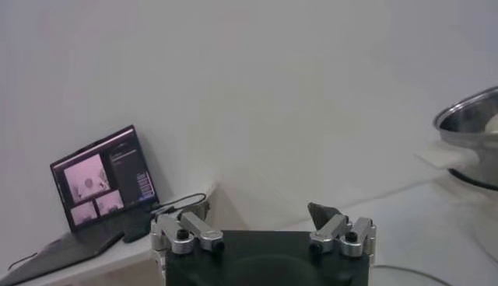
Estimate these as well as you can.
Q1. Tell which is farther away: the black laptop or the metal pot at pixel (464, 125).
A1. That would be the black laptop.

